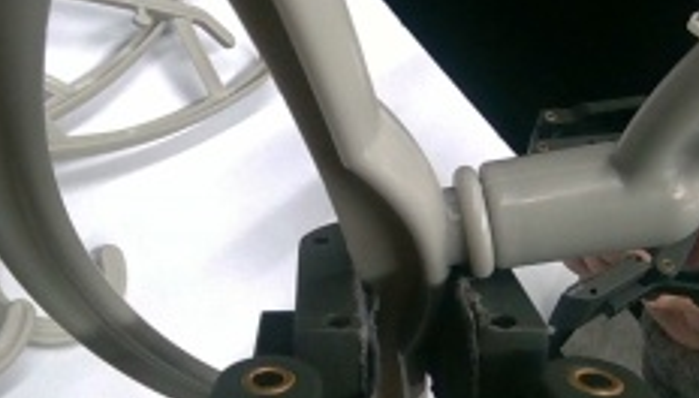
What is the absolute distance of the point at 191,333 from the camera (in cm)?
30.3

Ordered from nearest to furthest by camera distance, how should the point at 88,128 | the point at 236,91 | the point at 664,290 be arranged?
the point at 664,290 < the point at 88,128 < the point at 236,91

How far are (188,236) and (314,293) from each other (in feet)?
0.826

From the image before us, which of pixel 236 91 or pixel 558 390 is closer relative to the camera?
pixel 558 390

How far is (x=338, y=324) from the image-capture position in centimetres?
8.2

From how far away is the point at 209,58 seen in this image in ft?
1.310

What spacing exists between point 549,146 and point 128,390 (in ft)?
0.710

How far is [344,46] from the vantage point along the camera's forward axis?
0.069m

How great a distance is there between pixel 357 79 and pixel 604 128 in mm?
269

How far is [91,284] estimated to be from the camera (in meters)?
0.089

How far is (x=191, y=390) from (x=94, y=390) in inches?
6.92

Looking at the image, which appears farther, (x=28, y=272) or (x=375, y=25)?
(x=375, y=25)

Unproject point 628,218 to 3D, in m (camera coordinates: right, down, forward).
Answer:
(0.036, 0.003, 0.086)

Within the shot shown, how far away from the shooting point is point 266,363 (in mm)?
74

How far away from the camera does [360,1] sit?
527mm

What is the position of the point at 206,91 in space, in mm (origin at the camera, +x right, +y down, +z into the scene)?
(-81, -60, 374)

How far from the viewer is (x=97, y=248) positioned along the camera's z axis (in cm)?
29.4

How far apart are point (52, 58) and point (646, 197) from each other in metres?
0.317

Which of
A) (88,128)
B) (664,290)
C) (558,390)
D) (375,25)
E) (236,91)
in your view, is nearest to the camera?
(558,390)

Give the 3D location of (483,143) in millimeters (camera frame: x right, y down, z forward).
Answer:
(108, -44, 534)

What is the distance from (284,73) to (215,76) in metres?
0.314

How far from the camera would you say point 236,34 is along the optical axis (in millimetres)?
421

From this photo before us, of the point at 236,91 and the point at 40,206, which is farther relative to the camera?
the point at 236,91
